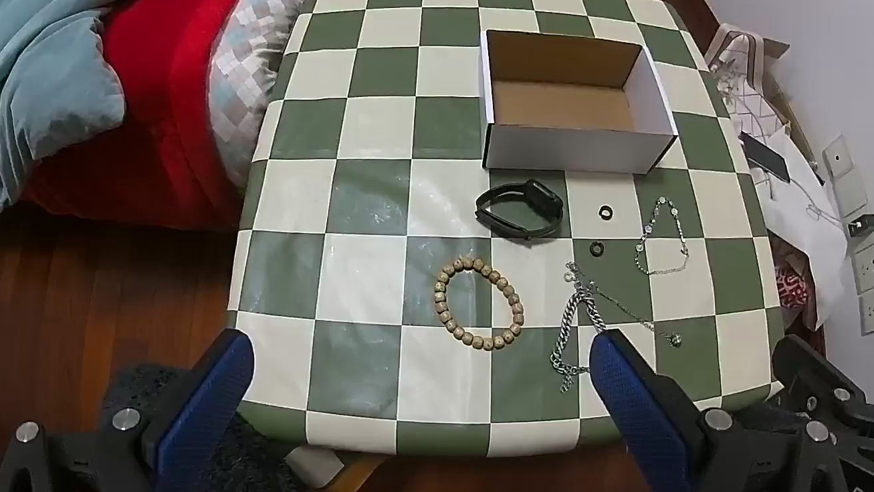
the black watch measured width = 3.1 inches
farthest of the black watch and the box = the box
estimated 3D distance, the black watch seen at (x=533, y=194) to the box seen at (x=574, y=103) = 5.6 inches
